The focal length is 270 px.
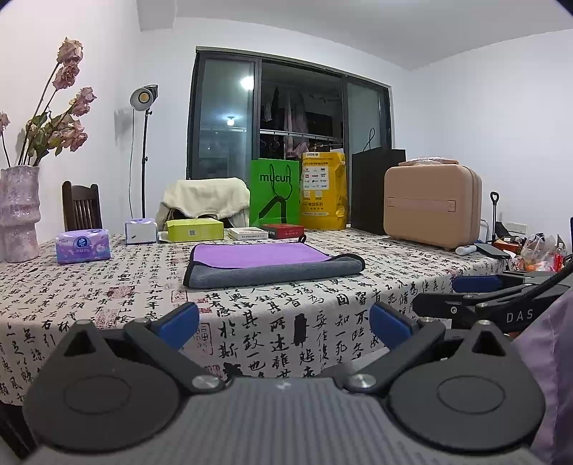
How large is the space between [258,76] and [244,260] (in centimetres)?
245.8

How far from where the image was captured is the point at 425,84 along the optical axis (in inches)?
108.93

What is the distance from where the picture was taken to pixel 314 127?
336.6 cm

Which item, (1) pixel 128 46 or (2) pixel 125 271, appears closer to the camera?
(2) pixel 125 271

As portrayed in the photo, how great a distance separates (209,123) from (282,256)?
2.183m

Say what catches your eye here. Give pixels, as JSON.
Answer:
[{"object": "folded grey-and-purple towel", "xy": [272, 263]}]

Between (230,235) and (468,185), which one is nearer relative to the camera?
(468,185)

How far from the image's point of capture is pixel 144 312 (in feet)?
0.920

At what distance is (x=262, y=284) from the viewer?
40.3cm

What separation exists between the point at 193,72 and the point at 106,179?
53.15 inches

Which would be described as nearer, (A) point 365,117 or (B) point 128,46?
(B) point 128,46

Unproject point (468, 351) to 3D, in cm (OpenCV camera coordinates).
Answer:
(5.5, 3.4, 6.2)

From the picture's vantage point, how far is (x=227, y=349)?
29.0cm

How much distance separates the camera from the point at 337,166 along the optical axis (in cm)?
100.5

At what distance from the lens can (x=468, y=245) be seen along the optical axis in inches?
24.30

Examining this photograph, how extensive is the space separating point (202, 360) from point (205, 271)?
0.146 m

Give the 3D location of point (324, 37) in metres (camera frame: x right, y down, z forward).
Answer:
(0.454, -2.342, 2.432)

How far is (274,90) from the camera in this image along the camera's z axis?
2911 millimetres
